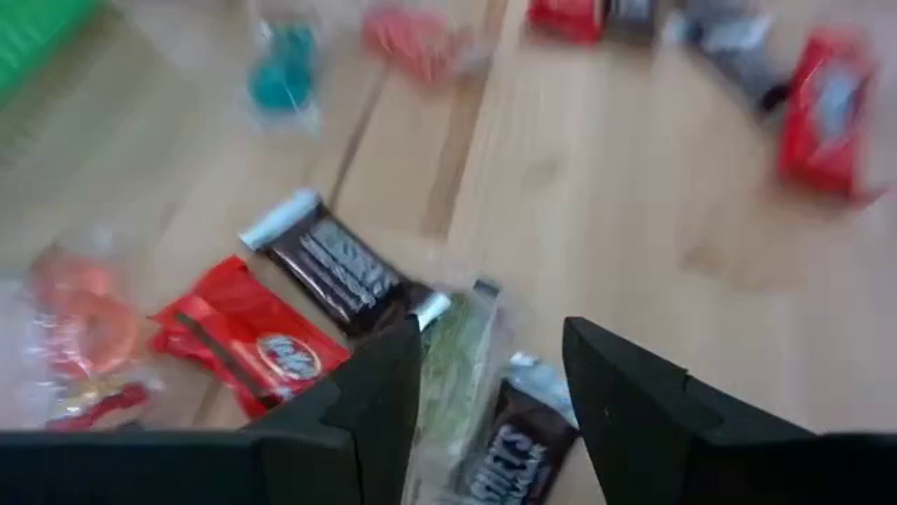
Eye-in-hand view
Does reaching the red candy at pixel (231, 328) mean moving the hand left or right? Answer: Going by the photo, left.
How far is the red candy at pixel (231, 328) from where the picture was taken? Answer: About 5.2 inches from the camera.
